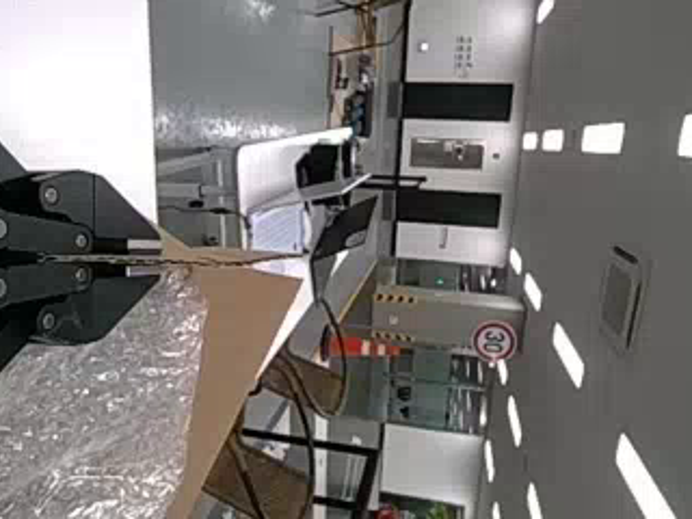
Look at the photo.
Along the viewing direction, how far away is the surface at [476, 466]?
10.67 m
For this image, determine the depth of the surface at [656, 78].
3.54 m
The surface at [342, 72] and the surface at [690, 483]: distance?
4.18 m
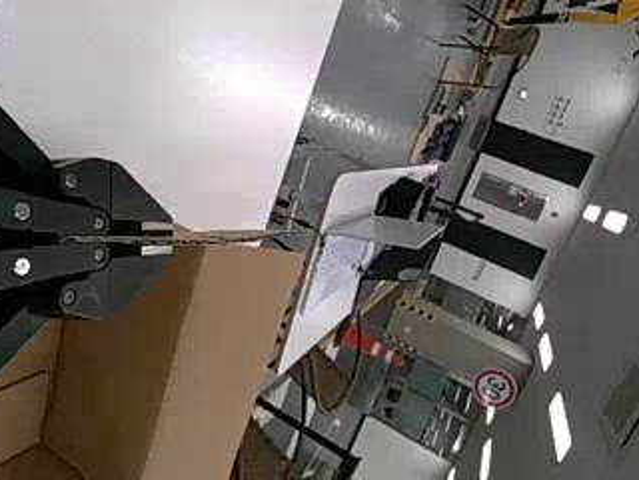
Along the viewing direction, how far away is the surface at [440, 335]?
7.81 m
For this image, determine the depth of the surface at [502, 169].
9.19 m
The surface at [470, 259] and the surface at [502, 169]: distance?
2.14 m
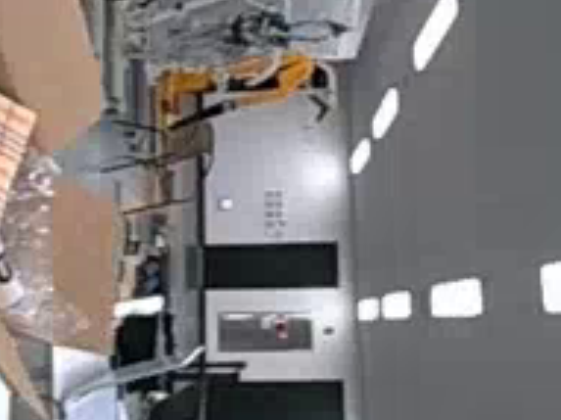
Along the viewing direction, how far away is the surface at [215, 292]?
10.15 m
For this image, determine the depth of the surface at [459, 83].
5.14 m
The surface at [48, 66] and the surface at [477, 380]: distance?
4.89 m
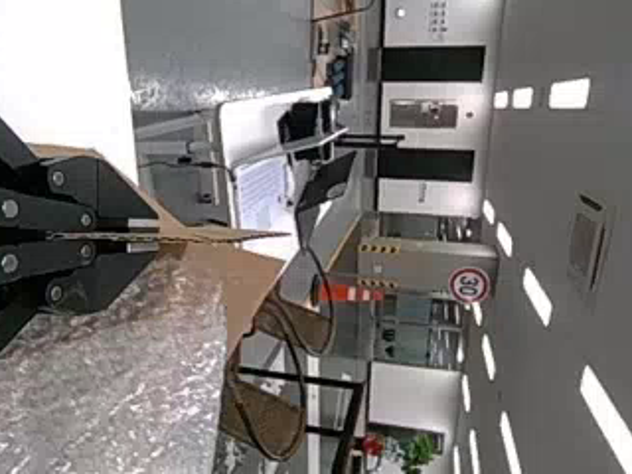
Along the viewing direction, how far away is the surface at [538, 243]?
5.12 m
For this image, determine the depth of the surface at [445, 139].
9.48 m
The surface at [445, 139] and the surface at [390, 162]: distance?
1.36 m
